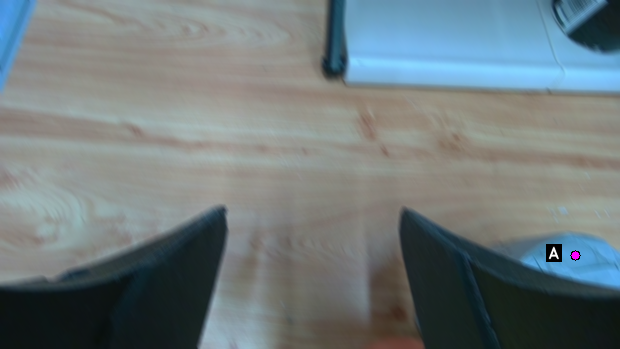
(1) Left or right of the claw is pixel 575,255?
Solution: right
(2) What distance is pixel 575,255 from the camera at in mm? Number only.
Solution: 169
